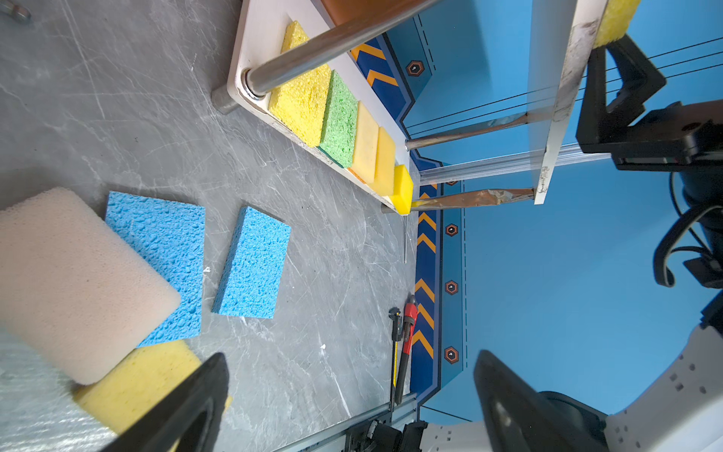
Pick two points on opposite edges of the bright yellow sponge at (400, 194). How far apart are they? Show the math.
True size: about 10.5 cm
Edge pixels: (399, 213), (404, 165)
Apparent size = sqrt((404 - 399)^2 + (213 - 165)^2) = 48 px
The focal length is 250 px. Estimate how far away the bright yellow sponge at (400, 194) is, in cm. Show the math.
Depth = focal length * true size / apparent size = 250 * 10.5 / 48 = 54.7 cm
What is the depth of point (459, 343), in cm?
80.6
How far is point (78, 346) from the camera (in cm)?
16.3
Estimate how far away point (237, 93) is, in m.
0.258
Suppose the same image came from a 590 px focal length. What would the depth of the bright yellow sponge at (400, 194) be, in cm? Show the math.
Depth = focal length * true size / apparent size = 590 * 10.5 / 48 = 129.1 cm
